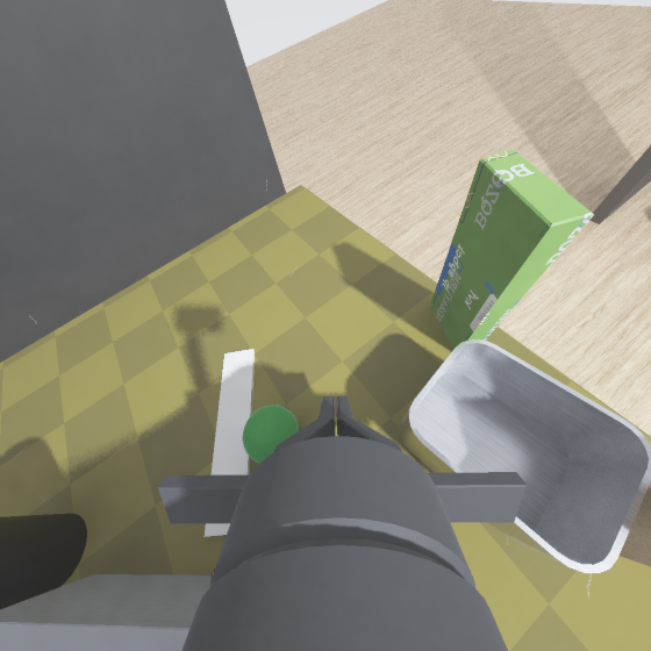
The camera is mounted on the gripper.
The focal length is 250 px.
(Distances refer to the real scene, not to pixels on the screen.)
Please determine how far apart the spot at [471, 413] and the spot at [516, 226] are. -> 0.13 meters
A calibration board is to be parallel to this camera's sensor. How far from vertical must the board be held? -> 59 degrees
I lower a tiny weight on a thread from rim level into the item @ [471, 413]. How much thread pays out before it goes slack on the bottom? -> 0.05 meters
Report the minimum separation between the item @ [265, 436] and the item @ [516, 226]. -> 0.14 meters
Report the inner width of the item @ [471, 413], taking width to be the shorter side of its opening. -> 0.07 meters
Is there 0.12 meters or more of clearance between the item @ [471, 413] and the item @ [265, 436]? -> nope
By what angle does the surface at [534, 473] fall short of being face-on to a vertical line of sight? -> 0 degrees
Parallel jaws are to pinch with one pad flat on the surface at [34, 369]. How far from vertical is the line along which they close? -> 0 degrees
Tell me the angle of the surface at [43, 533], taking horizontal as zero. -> 85 degrees
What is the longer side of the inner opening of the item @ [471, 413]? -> 0.09 meters
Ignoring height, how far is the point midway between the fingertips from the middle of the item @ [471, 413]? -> 0.09 meters
